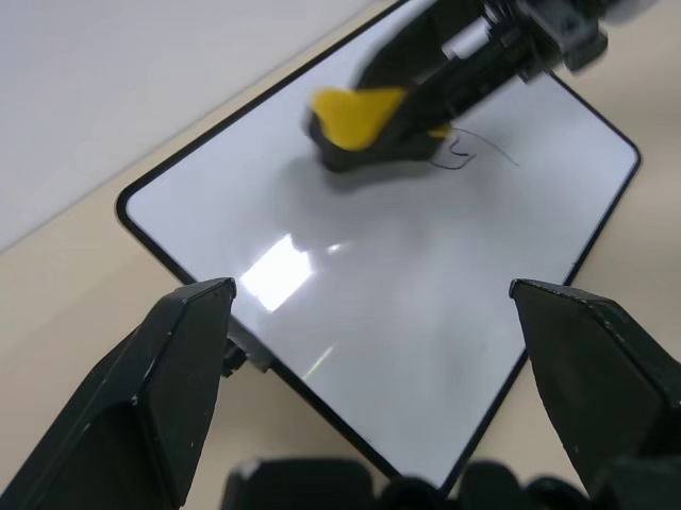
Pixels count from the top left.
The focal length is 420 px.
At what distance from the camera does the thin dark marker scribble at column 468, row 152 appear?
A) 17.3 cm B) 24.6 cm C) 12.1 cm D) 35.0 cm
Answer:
B) 24.6 cm
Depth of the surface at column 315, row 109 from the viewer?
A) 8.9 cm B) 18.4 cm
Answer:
B) 18.4 cm
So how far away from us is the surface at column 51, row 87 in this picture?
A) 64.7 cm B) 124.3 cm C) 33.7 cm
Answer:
C) 33.7 cm
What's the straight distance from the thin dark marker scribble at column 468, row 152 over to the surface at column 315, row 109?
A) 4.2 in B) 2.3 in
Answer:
A) 4.2 in
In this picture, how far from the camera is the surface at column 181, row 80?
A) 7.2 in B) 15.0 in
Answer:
B) 15.0 in
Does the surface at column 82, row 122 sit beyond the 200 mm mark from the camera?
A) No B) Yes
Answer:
B) Yes
